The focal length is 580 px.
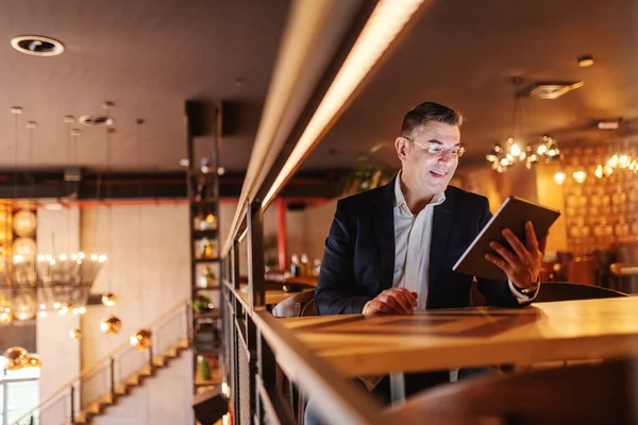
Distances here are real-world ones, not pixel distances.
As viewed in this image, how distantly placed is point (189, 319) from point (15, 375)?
11.7 ft

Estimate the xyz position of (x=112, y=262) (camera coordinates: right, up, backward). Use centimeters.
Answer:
(-441, -108, -1246)

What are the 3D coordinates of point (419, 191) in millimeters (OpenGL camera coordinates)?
(322, 66, -1874)

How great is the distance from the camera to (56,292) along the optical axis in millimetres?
6461

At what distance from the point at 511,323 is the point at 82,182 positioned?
1115cm

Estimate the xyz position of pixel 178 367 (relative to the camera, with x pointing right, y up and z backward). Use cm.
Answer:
(-276, -303, -1146)

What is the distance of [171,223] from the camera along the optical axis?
42.2ft

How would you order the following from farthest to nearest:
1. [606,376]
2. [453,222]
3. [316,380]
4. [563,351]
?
1. [453,222]
2. [563,351]
3. [606,376]
4. [316,380]

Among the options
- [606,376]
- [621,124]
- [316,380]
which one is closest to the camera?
[316,380]

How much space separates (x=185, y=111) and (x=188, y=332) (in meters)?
5.90

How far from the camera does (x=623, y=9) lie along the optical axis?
457 centimetres

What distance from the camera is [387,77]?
236 inches

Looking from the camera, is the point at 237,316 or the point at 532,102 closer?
the point at 237,316

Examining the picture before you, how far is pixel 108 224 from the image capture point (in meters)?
12.5

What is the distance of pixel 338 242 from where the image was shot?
1880 millimetres

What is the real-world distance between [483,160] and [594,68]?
6.65 ft

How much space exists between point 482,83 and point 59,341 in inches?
380

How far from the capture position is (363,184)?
8594mm

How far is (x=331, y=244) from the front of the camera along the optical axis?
1901 millimetres

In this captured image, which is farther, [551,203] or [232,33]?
[551,203]

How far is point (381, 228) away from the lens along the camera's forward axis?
1838 mm

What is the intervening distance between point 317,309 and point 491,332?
1.00 m

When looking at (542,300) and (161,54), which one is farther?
(161,54)
